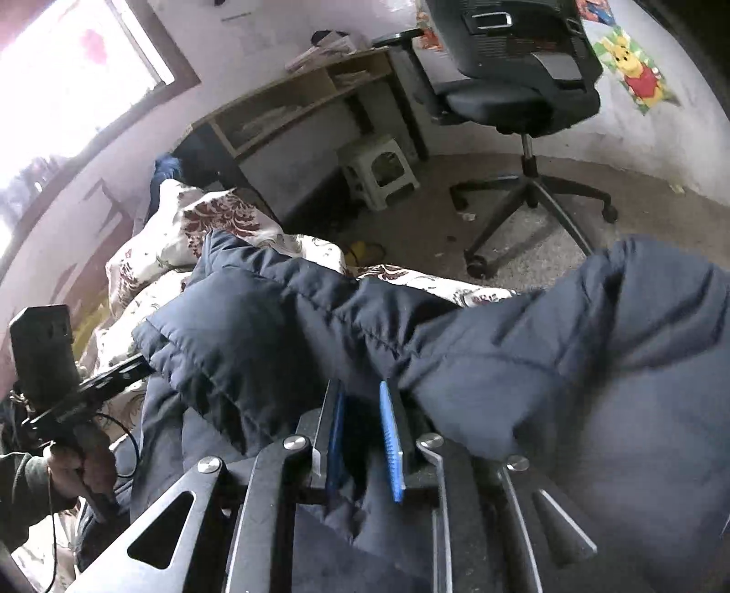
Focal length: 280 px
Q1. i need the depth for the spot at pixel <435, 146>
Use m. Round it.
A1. Roughly 1.35 meters.

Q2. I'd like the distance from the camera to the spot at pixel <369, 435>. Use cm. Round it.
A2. Roughly 11 centimeters.

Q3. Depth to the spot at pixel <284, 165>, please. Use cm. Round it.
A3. Roughly 113 centimeters.

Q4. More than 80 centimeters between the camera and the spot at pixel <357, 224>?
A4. Yes.

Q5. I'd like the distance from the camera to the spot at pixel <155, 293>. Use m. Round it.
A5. Roughly 0.40 meters.

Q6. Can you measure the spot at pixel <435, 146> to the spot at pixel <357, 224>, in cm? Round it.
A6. Roughly 72 centimeters.

